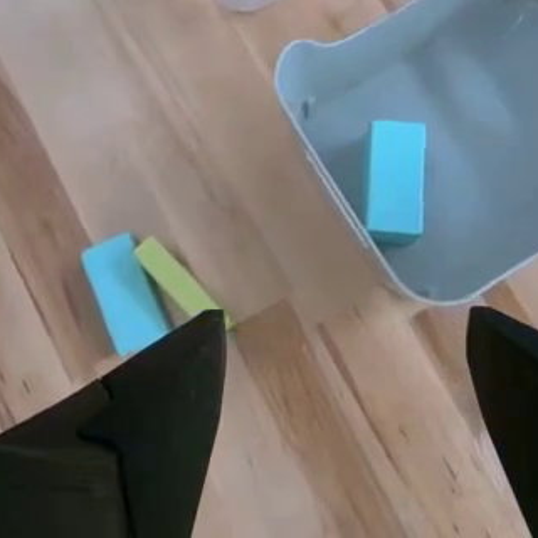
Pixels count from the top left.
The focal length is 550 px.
Q: From this vantage point, how far off is the blue block seen at (394,204)? In m, please. Answer in a sentence.
A: Relative to the camera, the blue block seen at (394,204) sits at a depth of 0.283 m.
Q: Tell me if the blue block seen at (394,204) is wider than 0.07 m. Answer yes or no.
A: No
Q: how long is the blue block seen at (394,204)
In m, please. Answer in a sentence.
A: From one end to the other, the blue block seen at (394,204) is roughly 0.065 m.
